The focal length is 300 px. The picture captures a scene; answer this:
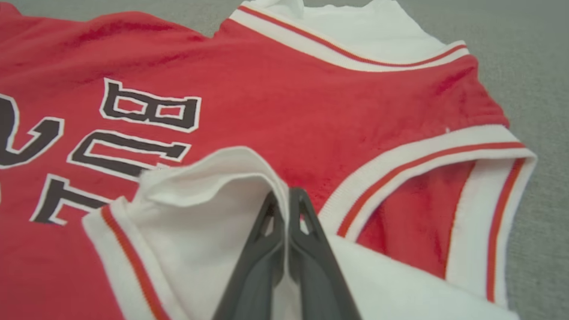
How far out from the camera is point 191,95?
6.43 inches

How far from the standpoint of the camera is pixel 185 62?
0.18 meters

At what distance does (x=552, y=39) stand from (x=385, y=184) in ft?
0.79

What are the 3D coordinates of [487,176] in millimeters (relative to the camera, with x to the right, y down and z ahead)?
(89, 7, 132)

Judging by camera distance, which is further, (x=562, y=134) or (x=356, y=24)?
(x=356, y=24)

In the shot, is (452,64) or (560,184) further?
(452,64)

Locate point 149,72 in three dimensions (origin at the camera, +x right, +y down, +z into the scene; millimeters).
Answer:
(-80, -51, 175)

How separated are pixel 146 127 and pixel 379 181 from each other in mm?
116

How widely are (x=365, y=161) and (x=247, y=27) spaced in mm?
122

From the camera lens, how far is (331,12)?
0.798 ft

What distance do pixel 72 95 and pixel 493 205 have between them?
0.22 meters

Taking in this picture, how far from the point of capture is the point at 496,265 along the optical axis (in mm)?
110

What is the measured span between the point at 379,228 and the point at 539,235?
0.222ft

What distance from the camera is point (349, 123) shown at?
0.485 feet

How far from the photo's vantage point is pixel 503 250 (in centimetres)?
11.4

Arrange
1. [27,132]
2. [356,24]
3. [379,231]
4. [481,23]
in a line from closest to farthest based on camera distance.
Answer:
[379,231], [27,132], [356,24], [481,23]

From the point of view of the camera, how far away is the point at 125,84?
172 mm

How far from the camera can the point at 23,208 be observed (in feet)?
0.41

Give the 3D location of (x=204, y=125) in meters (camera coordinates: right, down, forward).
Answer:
(-0.040, -0.017, 0.149)

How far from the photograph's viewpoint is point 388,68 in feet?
0.59

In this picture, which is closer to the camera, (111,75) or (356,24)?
(111,75)

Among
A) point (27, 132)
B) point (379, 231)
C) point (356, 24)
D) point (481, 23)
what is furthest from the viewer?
point (481, 23)

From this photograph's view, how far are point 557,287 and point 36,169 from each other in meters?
0.23
